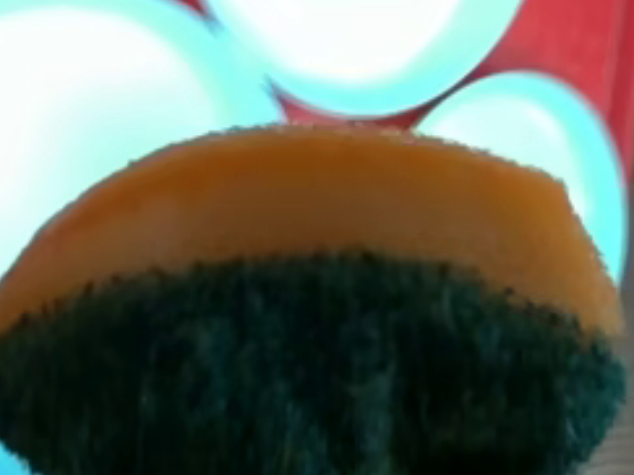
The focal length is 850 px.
The z-distance from the camera to point (9, 421) is 2.8 in.
Of point (92, 150) and point (293, 364), the lower depth value goes to point (293, 364).
Point (382, 197) is at a depth of 2.7 in.
Of point (392, 9) and point (507, 361), nearest the camera position is point (507, 361).
The camera sees point (116, 291) at a depth of 2.5 in.
The distance of point (293, 364) from point (116, 291) is about 0.6 in.
